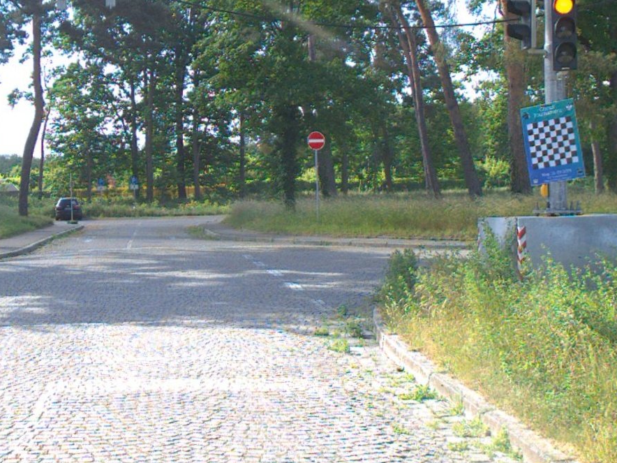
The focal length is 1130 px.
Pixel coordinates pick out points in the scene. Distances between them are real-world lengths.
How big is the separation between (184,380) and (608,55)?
120ft

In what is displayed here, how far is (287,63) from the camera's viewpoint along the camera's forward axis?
4027 centimetres

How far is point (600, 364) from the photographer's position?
26.2ft

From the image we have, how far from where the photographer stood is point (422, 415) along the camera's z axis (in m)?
8.30

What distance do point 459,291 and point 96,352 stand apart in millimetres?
3530

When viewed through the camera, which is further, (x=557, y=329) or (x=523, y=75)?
(x=523, y=75)

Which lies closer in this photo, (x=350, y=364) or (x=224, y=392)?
(x=224, y=392)

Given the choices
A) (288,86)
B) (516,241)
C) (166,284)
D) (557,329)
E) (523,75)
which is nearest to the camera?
(557,329)

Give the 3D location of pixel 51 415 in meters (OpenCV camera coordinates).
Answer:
(-1.77, 1.22, 7.71)

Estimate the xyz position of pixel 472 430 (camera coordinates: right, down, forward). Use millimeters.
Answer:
(1081, 1257, 7718)

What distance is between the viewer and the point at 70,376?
9449 millimetres

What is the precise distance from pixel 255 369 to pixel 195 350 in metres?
1.36

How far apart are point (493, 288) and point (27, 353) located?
14.7ft

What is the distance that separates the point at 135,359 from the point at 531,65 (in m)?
32.6

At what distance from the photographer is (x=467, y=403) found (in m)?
8.31

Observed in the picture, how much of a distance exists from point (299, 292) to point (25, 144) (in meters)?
43.5

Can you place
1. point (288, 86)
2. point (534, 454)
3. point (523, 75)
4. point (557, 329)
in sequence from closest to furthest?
point (534, 454) → point (557, 329) → point (523, 75) → point (288, 86)

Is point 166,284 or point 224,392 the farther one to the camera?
point 166,284

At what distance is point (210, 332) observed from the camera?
12.4 metres

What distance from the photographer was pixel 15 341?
11.8 meters

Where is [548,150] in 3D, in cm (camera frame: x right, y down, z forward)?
(962, -313, 4658)

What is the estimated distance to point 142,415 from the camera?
7.91 metres

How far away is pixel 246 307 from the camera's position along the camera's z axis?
590 inches
